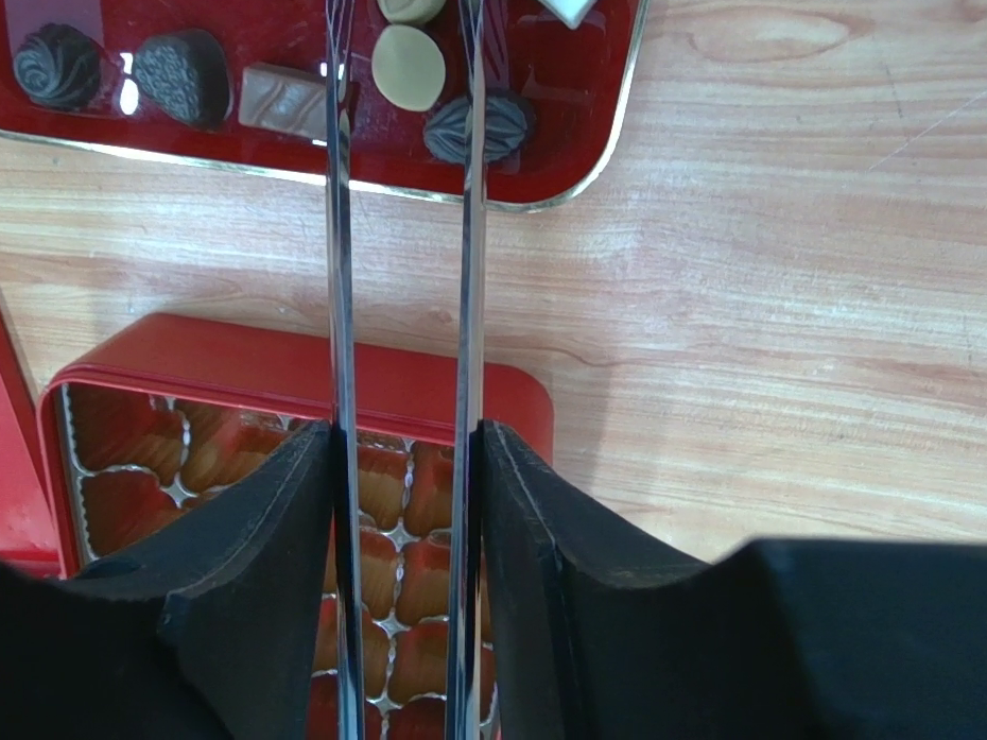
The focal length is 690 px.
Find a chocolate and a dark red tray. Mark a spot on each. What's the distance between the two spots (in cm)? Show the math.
Chocolate: at (56, 62), depth ≈ 23.5 cm
Dark red tray: at (570, 69), depth ≈ 21.7 cm
Difference across the image ≈ 17.3 cm
Depth difference = 23.5 − 21.7 = 1.8 cm
Straight-line distance = √(difference across the image² + depth difference²) = √(17.3² + 1.8²) = 17.4 cm
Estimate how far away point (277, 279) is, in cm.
27.0
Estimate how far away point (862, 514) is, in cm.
25.8
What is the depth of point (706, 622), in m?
0.038
